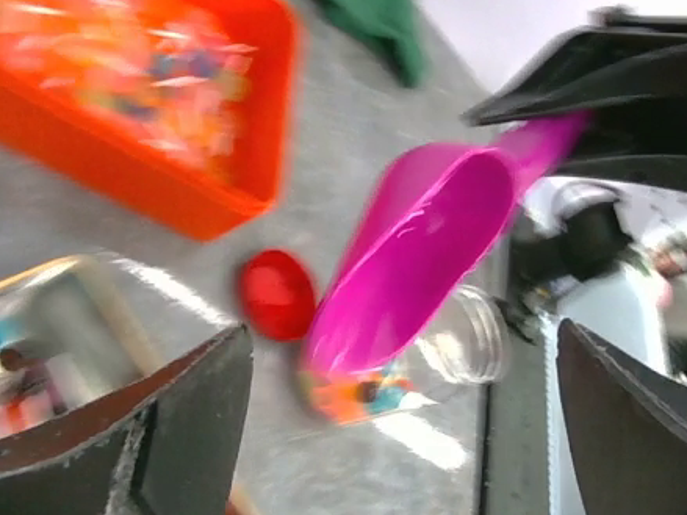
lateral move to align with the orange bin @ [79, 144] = left by 16.6 cm
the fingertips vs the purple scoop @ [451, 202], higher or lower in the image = lower
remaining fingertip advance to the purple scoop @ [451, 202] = 10.9 cm
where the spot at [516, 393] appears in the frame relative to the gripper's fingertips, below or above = below
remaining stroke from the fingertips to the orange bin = 16.2 cm
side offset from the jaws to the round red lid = left by 9.3 cm
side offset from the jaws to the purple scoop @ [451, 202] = right by 2.0 cm
